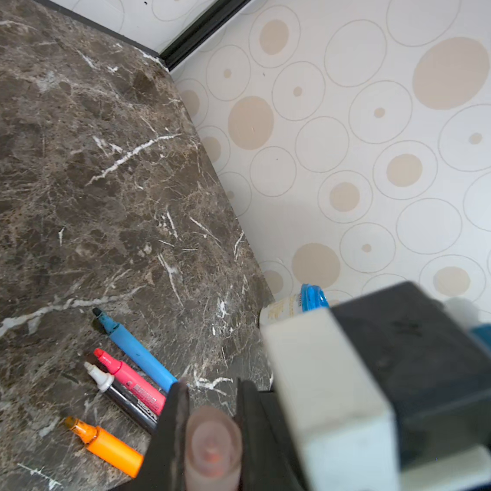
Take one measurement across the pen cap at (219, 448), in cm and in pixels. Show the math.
Real size: about 1.3 cm
Edges: (186, 448), (242, 448)
Size in the image = 242 - 186 = 56 px
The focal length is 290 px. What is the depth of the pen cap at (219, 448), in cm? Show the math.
Distance from the camera = focal length * real size / size in the image = 290 * 1.3 / 56 = 6.7 cm
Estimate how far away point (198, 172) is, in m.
0.554
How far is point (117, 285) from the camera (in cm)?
30.2
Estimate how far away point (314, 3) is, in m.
0.547
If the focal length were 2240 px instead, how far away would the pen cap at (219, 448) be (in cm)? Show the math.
Distance from the camera = focal length * real size / size in the image = 2240 * 1.3 / 56 = 52.0 cm
